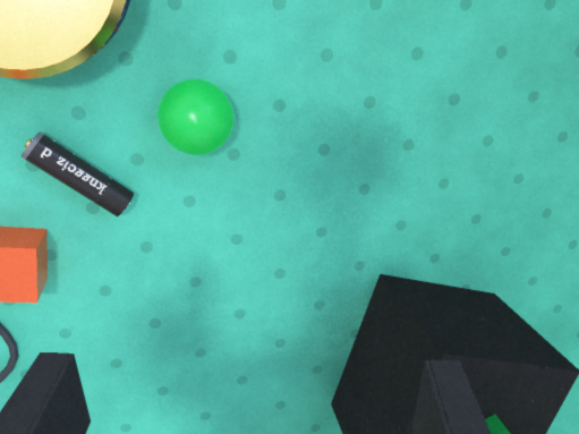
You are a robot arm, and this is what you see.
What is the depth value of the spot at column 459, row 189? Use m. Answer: approx. 0.301 m
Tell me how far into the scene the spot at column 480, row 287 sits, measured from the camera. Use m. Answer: approx. 0.331 m
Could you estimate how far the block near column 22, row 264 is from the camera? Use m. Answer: approx. 0.240 m
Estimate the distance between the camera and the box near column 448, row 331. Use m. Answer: approx. 0.264 m
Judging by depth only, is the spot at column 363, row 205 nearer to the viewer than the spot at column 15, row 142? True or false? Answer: false
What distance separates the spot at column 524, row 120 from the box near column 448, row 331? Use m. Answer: approx. 0.125 m
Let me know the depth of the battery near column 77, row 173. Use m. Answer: approx. 0.239 m
